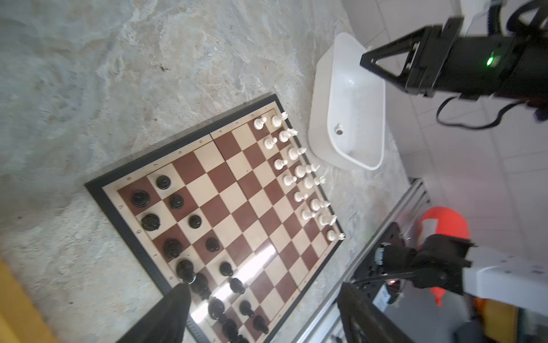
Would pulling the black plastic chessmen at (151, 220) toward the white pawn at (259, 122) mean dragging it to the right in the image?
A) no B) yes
B
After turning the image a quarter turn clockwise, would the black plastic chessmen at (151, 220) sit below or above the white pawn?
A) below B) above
B
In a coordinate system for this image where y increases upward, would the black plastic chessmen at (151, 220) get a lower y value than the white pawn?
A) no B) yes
B
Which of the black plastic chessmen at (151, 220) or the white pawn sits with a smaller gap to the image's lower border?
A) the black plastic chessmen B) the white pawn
A
